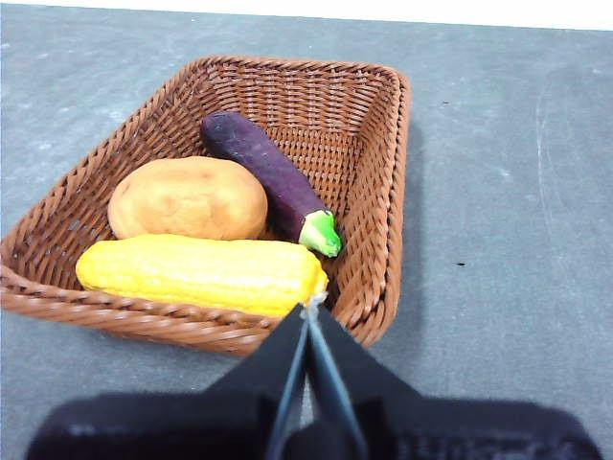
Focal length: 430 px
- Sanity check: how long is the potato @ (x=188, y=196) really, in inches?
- 3.5 inches.
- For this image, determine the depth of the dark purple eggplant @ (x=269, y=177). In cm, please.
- 28.1 centimetres.
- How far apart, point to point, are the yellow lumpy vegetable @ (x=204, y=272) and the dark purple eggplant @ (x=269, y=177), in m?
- 0.091 metres.
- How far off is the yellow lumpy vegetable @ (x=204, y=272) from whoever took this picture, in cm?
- 21.4 centimetres.
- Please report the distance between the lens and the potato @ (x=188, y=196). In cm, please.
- 23.4 centimetres.
